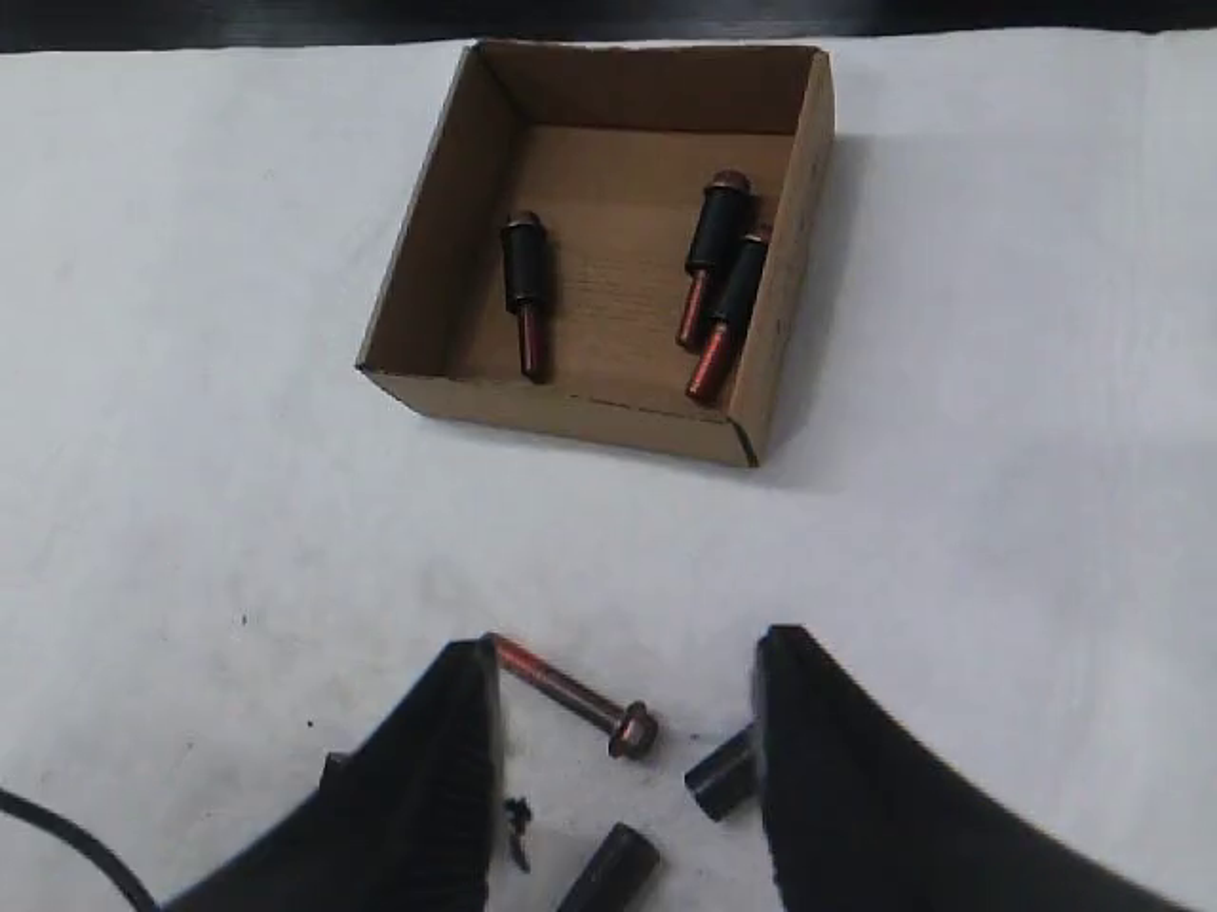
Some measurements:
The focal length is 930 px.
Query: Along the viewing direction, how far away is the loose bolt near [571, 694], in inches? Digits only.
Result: 13.1
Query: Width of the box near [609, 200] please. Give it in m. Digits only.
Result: 0.154
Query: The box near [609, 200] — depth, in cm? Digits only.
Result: 40.3
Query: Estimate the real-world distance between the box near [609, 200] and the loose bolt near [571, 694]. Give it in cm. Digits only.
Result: 20.5
